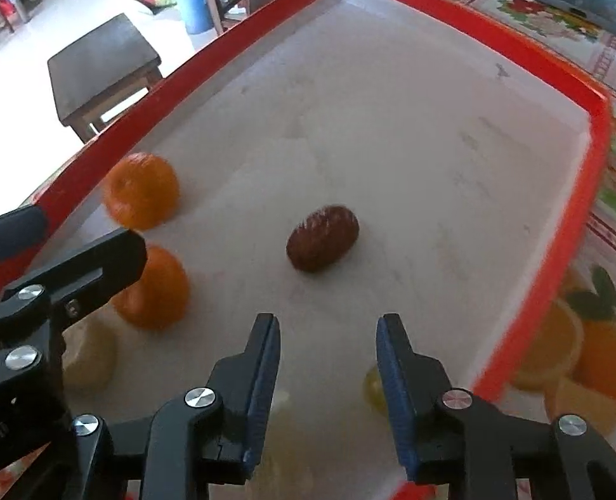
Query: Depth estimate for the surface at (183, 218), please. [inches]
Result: 7.0 in
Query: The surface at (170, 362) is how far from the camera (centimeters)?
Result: 15.1 cm
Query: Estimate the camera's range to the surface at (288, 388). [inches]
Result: 5.6 in
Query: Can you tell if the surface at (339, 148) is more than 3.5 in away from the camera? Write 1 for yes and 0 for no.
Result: 1
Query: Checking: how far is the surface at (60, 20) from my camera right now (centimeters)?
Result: 193.0 cm
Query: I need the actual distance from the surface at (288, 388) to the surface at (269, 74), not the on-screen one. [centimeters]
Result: 17.1 cm
